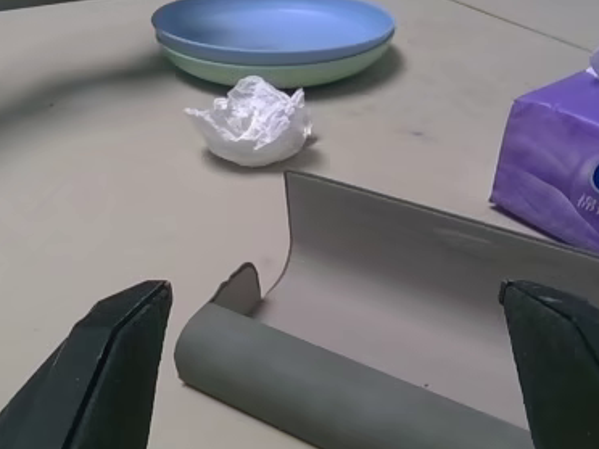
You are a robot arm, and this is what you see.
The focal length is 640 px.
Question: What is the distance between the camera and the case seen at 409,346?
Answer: 25.7 cm

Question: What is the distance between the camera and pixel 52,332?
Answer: 25.6 cm

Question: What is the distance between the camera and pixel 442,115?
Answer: 45.1 cm

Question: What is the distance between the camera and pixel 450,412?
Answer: 19.9 cm

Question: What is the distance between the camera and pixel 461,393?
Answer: 23.8 cm

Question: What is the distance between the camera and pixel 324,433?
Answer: 20.4 cm

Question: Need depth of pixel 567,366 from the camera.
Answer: 9.8 cm

